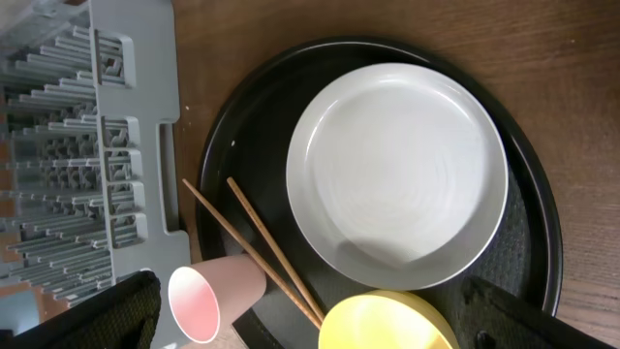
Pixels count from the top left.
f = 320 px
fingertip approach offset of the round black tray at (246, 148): 273mm.
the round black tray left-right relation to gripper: Left.
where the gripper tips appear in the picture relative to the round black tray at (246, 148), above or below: Below.
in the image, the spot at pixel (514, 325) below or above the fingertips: Below.
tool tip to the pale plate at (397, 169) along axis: 176mm.
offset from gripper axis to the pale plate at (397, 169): Right by 76mm, then down by 37mm.
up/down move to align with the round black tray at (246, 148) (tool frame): Down by 54mm.
